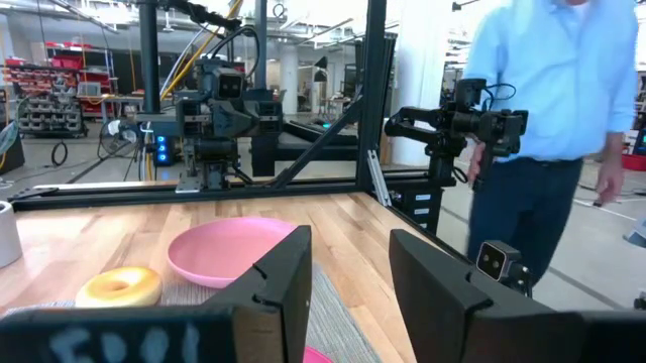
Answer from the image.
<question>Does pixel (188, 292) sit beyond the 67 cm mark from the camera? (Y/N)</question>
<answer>N</answer>
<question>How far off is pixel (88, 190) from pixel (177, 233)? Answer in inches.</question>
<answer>9.1 in</answer>
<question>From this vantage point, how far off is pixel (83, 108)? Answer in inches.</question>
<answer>141.9 in</answer>
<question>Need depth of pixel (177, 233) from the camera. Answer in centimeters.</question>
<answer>44.4 cm</answer>
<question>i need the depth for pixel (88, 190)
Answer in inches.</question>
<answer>21.6 in</answer>
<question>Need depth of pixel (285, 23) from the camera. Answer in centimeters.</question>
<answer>362.4 cm</answer>
